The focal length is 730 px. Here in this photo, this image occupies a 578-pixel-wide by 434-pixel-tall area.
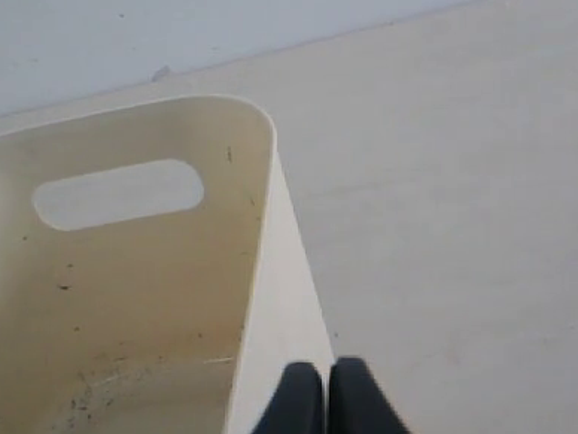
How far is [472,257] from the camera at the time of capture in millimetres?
379

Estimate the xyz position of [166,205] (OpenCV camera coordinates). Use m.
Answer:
(-0.084, -0.008, 0.508)

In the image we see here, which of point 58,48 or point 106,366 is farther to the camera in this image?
point 58,48

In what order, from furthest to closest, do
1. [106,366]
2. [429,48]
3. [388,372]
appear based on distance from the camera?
[429,48] > [106,366] > [388,372]

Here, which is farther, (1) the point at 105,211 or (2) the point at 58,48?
(2) the point at 58,48

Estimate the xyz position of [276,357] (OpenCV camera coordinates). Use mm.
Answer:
(-3, 39, 202)

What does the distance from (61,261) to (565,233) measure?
0.817 feet

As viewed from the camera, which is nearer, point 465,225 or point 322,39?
point 465,225

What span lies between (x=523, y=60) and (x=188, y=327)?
319 millimetres

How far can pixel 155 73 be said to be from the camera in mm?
685

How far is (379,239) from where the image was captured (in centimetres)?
41.3

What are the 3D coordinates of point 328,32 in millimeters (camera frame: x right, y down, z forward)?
(35, -163, 648)

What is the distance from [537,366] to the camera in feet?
1.034

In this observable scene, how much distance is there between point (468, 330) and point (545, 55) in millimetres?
265

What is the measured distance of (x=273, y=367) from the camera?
19.8 cm

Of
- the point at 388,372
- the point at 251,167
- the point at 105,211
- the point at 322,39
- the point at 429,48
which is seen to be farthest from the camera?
the point at 322,39

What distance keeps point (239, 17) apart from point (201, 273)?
1.185 ft

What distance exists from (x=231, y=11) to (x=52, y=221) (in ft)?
1.175

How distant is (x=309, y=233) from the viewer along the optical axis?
43.7cm

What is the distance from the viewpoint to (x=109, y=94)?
695mm

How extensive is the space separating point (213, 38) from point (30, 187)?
0.368 meters

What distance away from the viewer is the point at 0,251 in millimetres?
337

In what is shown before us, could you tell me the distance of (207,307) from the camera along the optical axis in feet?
1.170
